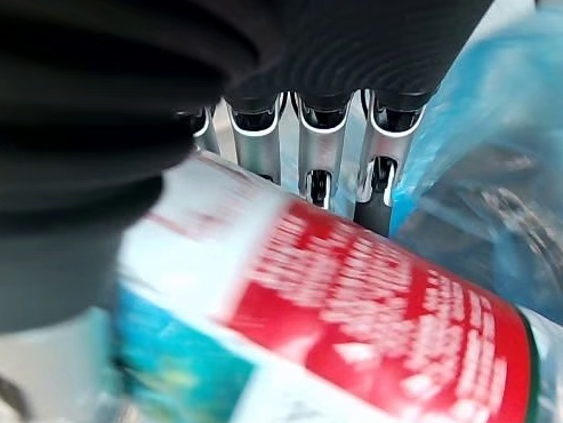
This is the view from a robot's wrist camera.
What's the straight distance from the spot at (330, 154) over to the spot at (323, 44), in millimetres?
68
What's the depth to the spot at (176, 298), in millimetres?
72
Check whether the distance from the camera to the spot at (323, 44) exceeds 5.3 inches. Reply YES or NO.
NO
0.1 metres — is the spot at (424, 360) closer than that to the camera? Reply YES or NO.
YES
